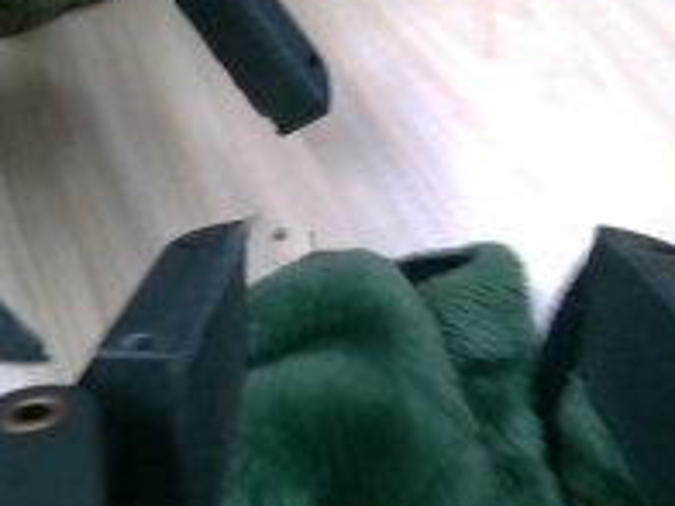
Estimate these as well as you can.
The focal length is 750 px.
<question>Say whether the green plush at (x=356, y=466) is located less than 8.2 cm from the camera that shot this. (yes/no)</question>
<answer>no</answer>
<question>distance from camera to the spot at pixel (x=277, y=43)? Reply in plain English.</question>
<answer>The camera is separated from the spot at pixel (x=277, y=43) by 16.8 cm.</answer>
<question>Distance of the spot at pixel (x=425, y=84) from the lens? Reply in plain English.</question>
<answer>From the viewpoint of this photo, the spot at pixel (x=425, y=84) is 23.3 cm away.</answer>
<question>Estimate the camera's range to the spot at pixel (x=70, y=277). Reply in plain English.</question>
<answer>Seen from the camera, the spot at pixel (x=70, y=277) lies at a depth of 20.8 cm.</answer>
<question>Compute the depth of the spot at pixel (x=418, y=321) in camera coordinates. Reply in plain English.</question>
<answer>The spot at pixel (x=418, y=321) sits 13.5 cm from the camera.</answer>
